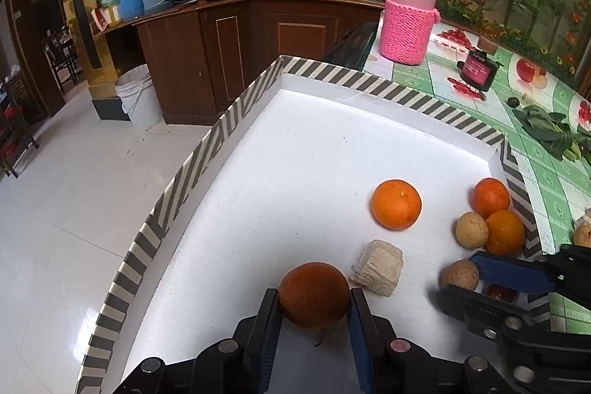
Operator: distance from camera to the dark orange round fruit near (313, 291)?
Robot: 10 centimetres
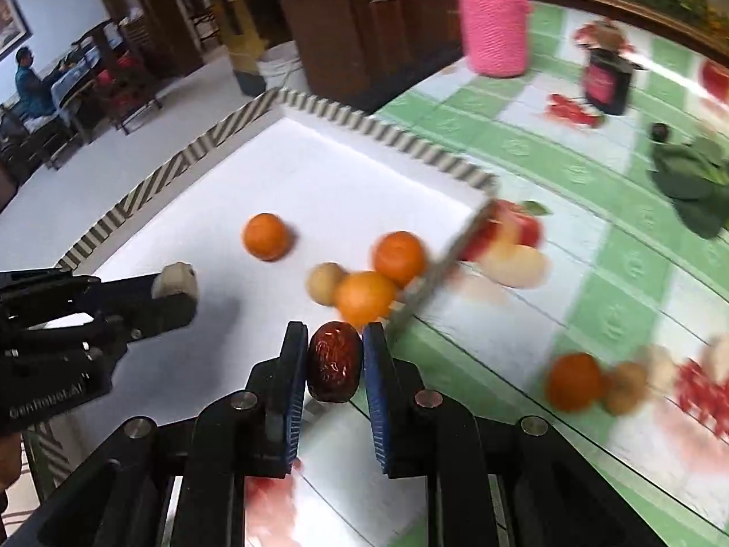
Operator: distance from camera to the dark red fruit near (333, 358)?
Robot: 11 centimetres
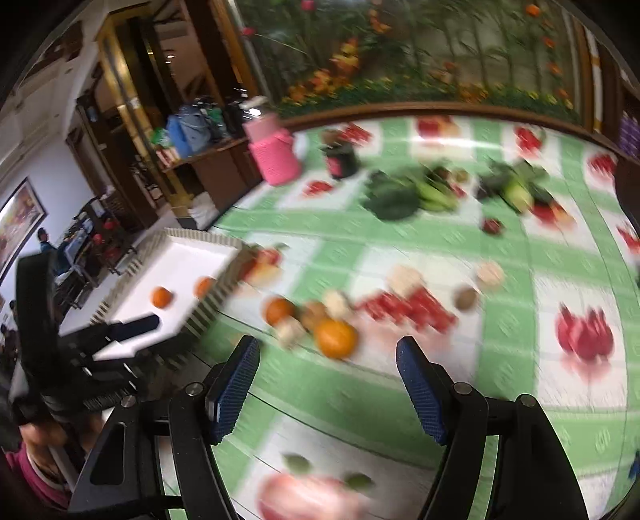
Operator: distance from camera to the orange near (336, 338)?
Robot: 18 centimetres
